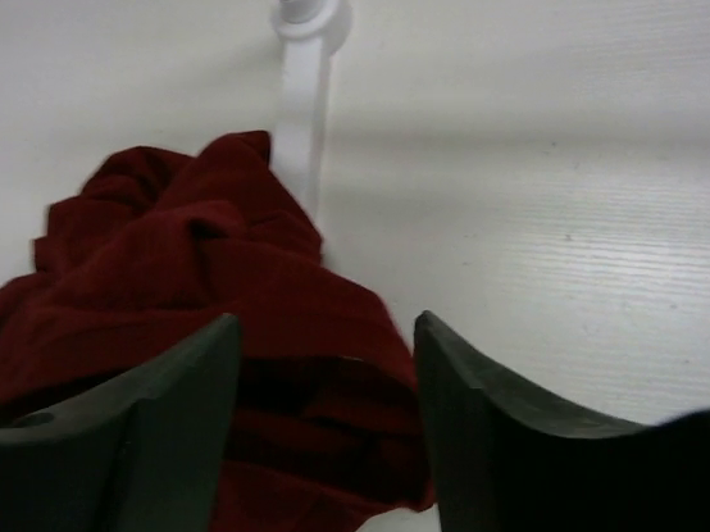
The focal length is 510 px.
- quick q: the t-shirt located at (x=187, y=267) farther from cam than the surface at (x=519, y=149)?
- no
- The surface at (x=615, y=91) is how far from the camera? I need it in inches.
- About 11.8 in.
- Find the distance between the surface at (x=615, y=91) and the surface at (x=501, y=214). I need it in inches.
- Somewhere around 3.9 in.
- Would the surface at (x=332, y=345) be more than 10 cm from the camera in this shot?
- yes
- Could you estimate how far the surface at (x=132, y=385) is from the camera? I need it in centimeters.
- Estimated at 9.2 cm.
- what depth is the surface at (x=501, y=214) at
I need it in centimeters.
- About 30.9 cm from the camera.
